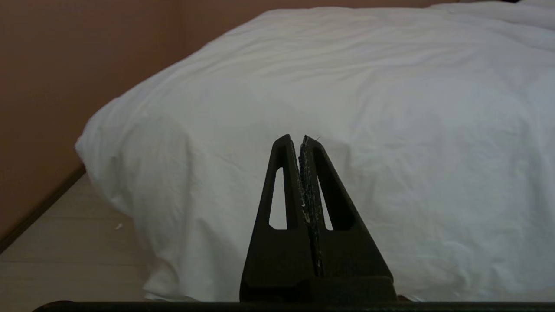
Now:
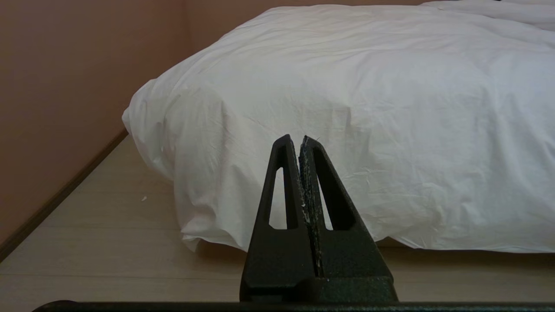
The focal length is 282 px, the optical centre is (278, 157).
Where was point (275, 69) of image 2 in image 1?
[255, 93]
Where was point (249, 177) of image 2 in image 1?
[219, 233]
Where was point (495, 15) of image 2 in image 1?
[515, 20]
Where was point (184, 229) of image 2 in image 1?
[146, 286]
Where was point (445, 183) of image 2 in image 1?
[471, 242]
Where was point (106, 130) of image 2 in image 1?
hidden
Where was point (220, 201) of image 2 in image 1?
[184, 262]
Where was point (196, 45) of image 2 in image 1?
[191, 49]
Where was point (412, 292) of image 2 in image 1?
out of view
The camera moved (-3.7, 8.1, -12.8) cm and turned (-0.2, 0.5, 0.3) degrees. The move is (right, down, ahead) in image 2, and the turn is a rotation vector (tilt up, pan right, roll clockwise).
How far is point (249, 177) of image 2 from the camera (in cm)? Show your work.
Same point in image 1: (219, 233)
Lens distortion: small
With the camera's turn undone = (219, 233) rotated by (0.2, -0.5, -0.3) degrees = (217, 232)
Disparity in y = 232 - 177 = 55 px
Pixels from centre = 232 - 157 = 75 px
Depth = (focal length · move down - pixels from centre · move ahead) / disparity = (282 · 8.1 - 75 · (-12.8)) / 55 = (2284.2 - (-960)) / 55 = 3244.2 / 55 = 59.0 cm
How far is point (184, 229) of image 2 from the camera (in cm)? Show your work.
Same point in image 1: (146, 286)
Lens distortion: small
With the camera's turn undone = (146, 286) rotated by (0.2, -0.5, -0.3) degrees = (144, 286)
Disparity in y = 286 - 229 = 57 px
Pixels from centre = 286 - 157 = 129 px
Depth = (focal length · move down - pixels from centre · move ahead) / disparity = (282 · 8.1 - 129 · (-12.8)) / 57 = (2284.2 - (-1651.2)) / 57 = 3935.4 / 57 = 69.0 cm
